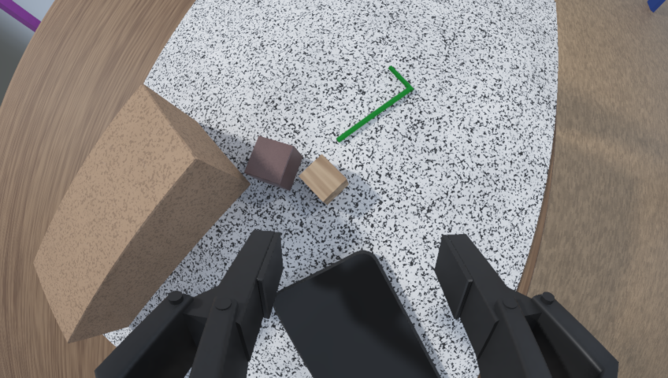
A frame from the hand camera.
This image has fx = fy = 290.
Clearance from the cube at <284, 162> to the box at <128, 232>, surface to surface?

0.6 cm

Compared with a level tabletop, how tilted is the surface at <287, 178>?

90°

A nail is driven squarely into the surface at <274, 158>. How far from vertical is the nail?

0°

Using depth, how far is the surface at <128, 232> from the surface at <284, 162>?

10.3 cm

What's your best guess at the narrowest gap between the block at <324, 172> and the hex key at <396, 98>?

1.6 cm

